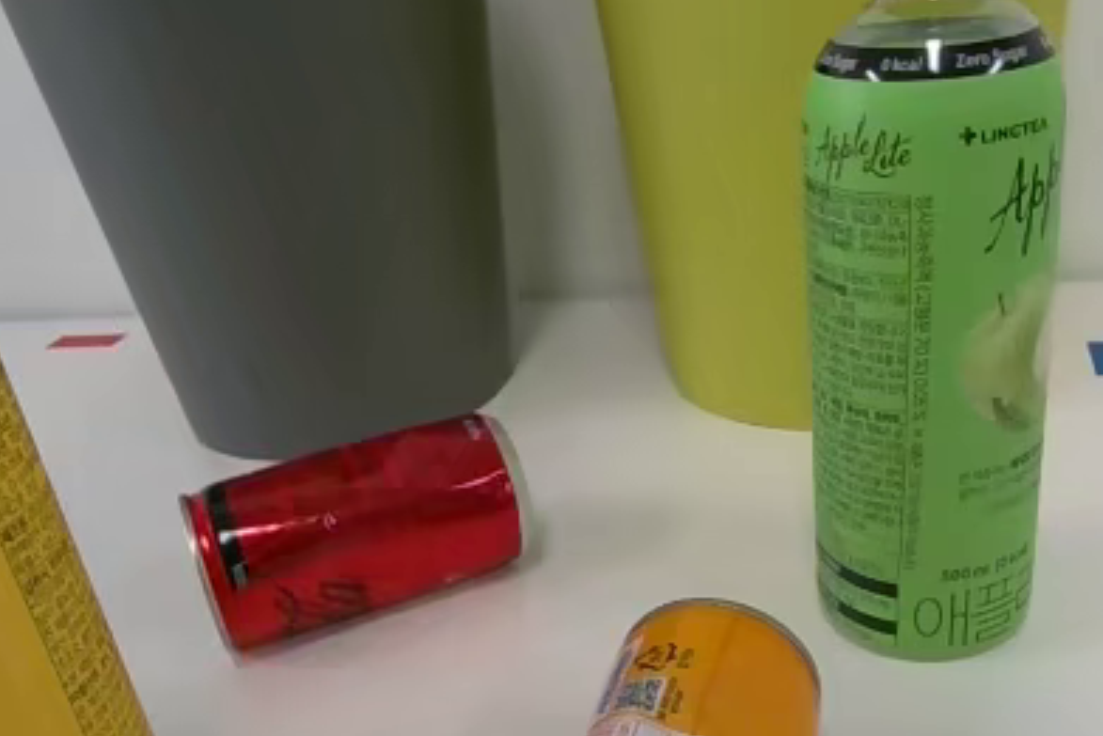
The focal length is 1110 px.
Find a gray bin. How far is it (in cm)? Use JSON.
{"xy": [286, 128], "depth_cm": 40.9}
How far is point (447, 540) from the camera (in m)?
0.358
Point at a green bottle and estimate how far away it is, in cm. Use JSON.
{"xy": [935, 153], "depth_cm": 24.9}
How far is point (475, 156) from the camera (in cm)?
47.4
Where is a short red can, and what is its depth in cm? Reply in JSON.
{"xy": [317, 540], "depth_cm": 34.1}
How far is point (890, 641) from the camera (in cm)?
32.0
